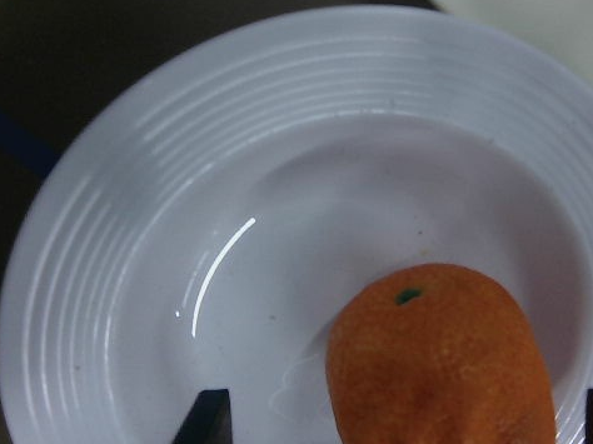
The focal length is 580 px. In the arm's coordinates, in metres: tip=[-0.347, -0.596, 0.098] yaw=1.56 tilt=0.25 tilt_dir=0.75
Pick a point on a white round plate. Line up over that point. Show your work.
White round plate: pixel (317, 153)
Spot straight below the gripper: (349, 271)
Gap right in the picture ~ -0.016 m
Gap up in the picture ~ 0.058 m
Picture right, in the arm's axes = (cos(yaw), sin(yaw)) = (cos(1.56), sin(1.56)) = (0.011, 1.000)
Picture up, in the arm's axes = (-sin(yaw), cos(yaw)) = (-1.000, 0.011)
Move = gap right * picture right + gap up * picture up = -0.016 * (0.011, 1.000) + 0.058 * (-1.000, 0.011) = (-0.058, -0.015) m
Target = tip + move = (-0.347, -0.596) + (-0.058, -0.015) = (-0.405, -0.611) m
Distance to move = sqrt((-0.058)**2 + (-0.015)**2) = 0.060 m
Lined up before the move (within 0.02 m)? 0.060 >= 0.02, so no
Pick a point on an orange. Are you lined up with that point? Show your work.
Orange: pixel (438, 378)
Spot straight below the gripper: (349, 271)
Gap right in the picture ~ 0.021 m
Gap up in the picture ~ -0.018 m
Picture right, in the arm's axes = (cos(yaw), sin(yaw)) = (cos(1.56), sin(1.56)) = (0.011, 1.000)
Picture up, in the arm's axes = (-sin(yaw), cos(yaw)) = (-1.000, 0.011)
Move = gap right * picture right + gap up * picture up = 0.021 * (0.011, 1.000) + (-0.018) * (-1.000, 0.011) = (0.018, 0.021) m
Target = tip + move = (-0.347, -0.596) + (0.018, 0.021) = (-0.329, -0.575) m
Distance to move = sqrt(0.018**2 + 0.021**2) = 0.028 m
Lined up (within 0.02 m)? 0.028 >= 0.02, so no
